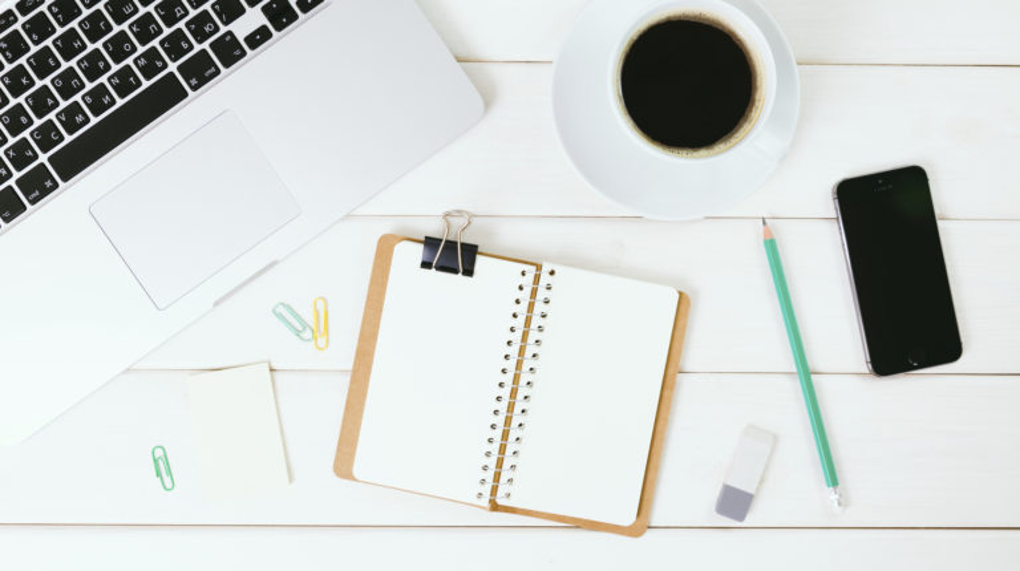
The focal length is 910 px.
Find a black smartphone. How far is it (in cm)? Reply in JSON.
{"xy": [897, 270], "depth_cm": 56.3}
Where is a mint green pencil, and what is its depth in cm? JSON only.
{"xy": [801, 369], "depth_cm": 56.1}
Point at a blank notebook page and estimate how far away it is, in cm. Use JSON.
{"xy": [436, 375], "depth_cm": 55.4}
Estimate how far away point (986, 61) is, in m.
0.57
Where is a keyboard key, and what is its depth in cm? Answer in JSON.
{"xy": [117, 126], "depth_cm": 51.5}
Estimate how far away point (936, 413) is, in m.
0.57
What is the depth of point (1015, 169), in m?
0.57
